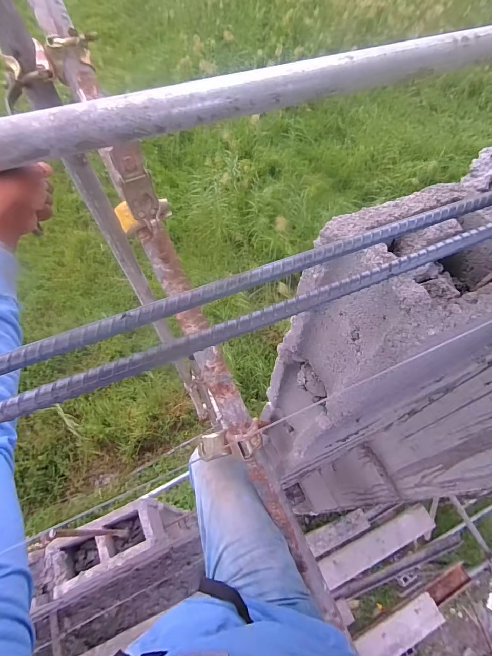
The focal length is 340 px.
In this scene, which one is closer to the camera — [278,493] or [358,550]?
[278,493]

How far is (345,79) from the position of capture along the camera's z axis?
0.47 m

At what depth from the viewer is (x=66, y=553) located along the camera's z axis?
90.7 centimetres

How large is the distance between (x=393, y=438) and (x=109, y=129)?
1319 mm

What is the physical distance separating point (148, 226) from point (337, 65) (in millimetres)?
348

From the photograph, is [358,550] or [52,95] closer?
[52,95]

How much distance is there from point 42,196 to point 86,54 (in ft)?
0.89

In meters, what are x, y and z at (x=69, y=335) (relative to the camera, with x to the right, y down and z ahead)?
(-0.089, 0.004, 0.169)

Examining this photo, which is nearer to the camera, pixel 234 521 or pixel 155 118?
pixel 155 118

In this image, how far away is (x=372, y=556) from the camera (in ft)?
4.70

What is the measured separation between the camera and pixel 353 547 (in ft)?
4.74

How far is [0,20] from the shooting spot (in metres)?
0.46

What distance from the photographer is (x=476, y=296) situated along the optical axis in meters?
0.24

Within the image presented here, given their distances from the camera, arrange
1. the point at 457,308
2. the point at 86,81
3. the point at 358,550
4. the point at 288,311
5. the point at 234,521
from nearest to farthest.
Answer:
the point at 288,311, the point at 457,308, the point at 86,81, the point at 234,521, the point at 358,550

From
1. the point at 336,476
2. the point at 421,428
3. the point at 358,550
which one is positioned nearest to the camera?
the point at 421,428

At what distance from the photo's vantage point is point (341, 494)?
2089 millimetres

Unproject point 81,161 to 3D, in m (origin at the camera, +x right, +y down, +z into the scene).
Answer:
(-0.327, -0.331, 0.670)

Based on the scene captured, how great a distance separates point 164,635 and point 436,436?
0.90 meters

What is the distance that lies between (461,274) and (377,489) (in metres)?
1.66

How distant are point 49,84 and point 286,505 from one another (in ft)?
2.79

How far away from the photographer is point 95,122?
1.268 ft

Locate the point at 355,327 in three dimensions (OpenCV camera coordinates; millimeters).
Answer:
(99, -1, 303)

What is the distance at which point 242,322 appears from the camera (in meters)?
0.18
